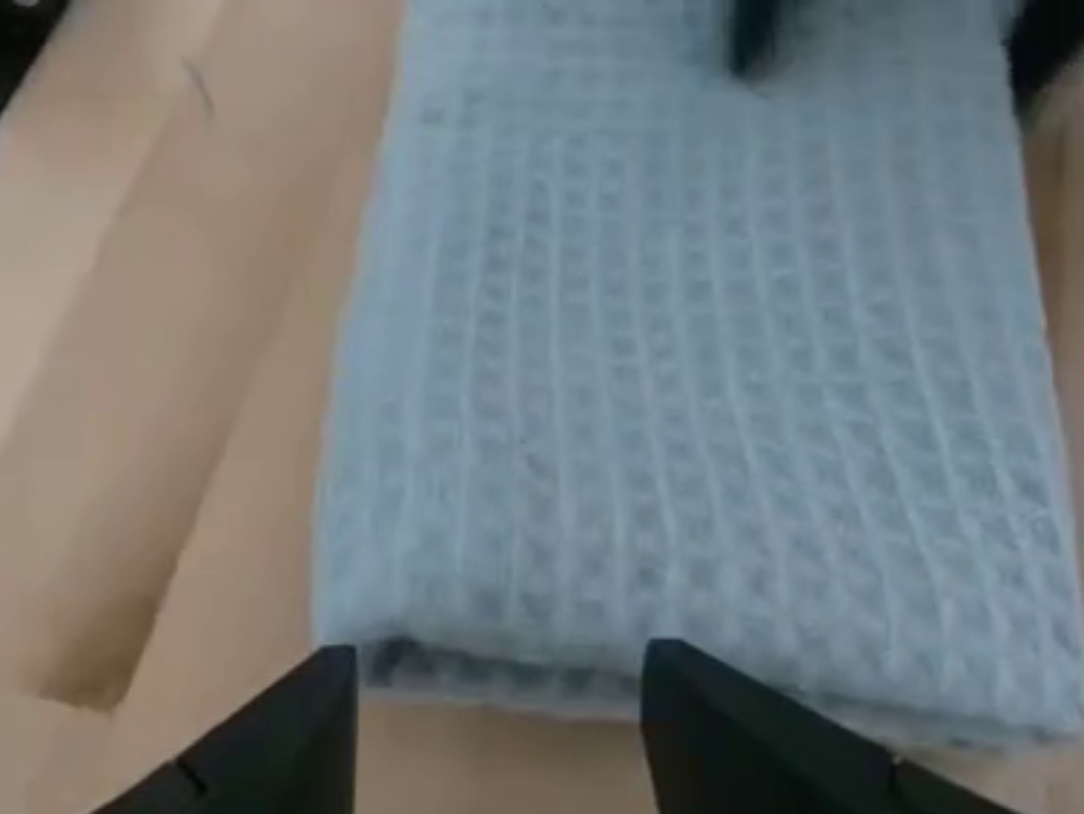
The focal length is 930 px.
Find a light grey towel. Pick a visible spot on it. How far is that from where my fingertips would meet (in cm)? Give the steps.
Where the fingertips would meet: at (500, 677), depth ≈ 10.9 cm
Light grey towel: at (695, 425), depth ≈ 14.8 cm
Forward = object depth − fingertip depth = 14.8 − 10.9 = 3.9 cm
Right of the fingertips ≈ 3.5 cm
Down from the fingertips ≈ -3.3 cm
Total distance = √(forward² + right² + down²) = √(3.9² + 3.5² + (-3.3)²) = 6.2 cm
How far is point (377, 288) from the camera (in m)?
0.17
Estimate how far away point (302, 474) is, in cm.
17.3
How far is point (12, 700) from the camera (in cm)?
16.3
